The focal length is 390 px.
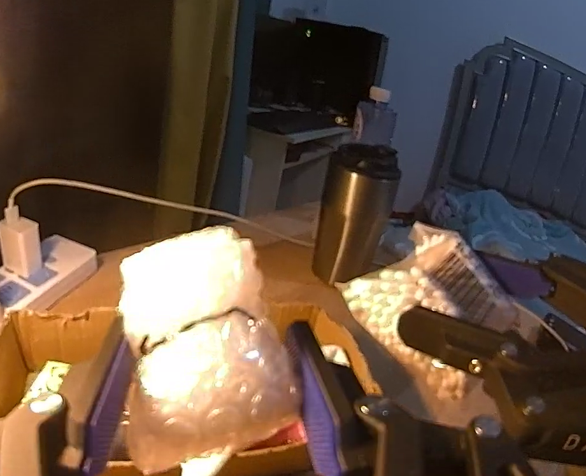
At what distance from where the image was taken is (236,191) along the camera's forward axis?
120.6 centimetres

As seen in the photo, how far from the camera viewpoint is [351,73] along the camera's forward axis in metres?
1.69

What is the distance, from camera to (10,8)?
483mm

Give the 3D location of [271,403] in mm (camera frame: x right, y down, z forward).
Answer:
(-4, 42, 92)

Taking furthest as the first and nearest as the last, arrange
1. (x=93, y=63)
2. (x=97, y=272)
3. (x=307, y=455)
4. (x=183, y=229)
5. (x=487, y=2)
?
(x=487, y=2) > (x=183, y=229) > (x=93, y=63) > (x=97, y=272) > (x=307, y=455)

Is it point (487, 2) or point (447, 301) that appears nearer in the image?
point (447, 301)

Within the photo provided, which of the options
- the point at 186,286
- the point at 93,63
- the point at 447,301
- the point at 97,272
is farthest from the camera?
the point at 93,63

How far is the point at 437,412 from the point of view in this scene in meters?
0.34

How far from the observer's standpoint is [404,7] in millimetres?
1763

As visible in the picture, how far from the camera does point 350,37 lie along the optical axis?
164.3 cm

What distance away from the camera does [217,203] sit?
45.12 inches

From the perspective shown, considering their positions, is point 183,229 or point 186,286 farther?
point 183,229

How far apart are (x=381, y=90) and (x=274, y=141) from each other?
2.352 feet

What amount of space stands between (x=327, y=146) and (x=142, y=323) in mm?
1590

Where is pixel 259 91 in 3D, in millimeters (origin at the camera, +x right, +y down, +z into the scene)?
(-124, -617, 1562)

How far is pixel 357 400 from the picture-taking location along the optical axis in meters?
0.09

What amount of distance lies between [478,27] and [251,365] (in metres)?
2.24

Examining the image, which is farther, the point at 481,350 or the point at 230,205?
the point at 230,205

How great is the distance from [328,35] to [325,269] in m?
1.55

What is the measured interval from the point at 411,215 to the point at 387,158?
1814mm

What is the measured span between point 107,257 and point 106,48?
55.8 cm

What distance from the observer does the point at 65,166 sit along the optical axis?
2.357 feet

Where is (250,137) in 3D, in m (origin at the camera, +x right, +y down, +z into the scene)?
(-0.131, -0.327, 1.233)
